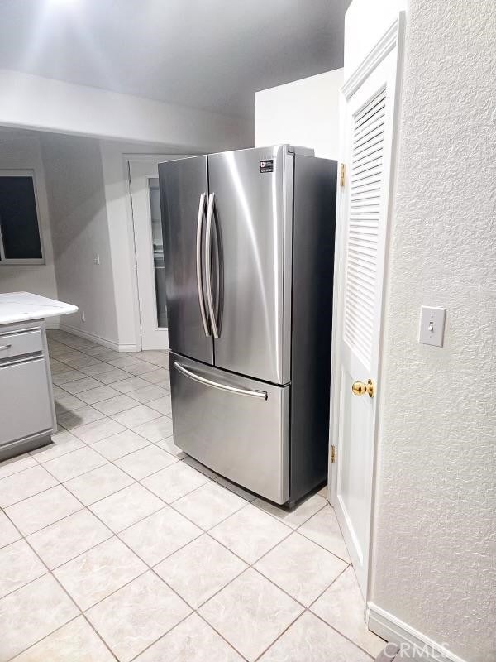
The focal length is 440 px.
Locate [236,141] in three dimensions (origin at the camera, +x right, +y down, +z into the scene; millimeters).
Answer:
(-119, -2020, 4668)

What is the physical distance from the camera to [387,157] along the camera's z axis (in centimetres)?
133

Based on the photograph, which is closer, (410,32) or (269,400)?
(410,32)

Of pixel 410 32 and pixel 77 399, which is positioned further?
pixel 77 399

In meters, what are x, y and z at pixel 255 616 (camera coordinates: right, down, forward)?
(0.03, 1.10, 1.69)

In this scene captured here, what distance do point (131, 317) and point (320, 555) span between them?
3.61 m

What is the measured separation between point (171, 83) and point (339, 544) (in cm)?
333

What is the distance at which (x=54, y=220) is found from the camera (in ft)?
18.4

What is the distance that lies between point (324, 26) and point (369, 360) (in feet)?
6.63

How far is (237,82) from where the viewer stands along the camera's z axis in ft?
11.0

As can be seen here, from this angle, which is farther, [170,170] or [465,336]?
[170,170]

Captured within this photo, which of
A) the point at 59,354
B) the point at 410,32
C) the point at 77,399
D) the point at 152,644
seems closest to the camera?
the point at 410,32

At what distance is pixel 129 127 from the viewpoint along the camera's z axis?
3.60 meters

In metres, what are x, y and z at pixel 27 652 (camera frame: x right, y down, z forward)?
(-0.79, 1.15, 1.56)

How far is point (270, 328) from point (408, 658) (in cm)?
134

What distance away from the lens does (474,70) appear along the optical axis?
1076mm

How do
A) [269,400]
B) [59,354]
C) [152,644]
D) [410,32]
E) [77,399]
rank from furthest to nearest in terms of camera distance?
[59,354] → [77,399] → [269,400] → [152,644] → [410,32]

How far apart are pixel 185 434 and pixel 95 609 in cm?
110

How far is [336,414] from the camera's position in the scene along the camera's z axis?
2129 mm

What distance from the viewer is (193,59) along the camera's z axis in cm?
287

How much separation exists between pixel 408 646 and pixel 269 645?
1.60 feet

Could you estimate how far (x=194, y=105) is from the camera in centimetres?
403

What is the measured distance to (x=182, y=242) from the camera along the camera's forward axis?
93.2 inches
